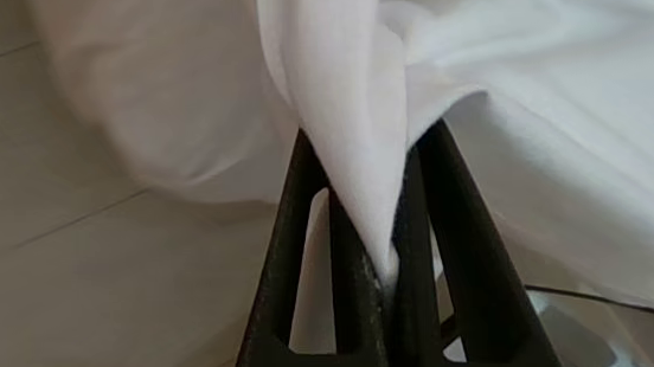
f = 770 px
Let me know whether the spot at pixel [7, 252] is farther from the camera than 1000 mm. No
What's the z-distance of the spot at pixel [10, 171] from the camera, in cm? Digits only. 75.2
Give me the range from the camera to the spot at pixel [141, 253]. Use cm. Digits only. 78.0
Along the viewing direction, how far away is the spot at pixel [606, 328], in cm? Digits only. 62.4
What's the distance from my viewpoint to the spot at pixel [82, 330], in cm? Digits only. 73.7
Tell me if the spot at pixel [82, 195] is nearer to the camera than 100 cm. Yes
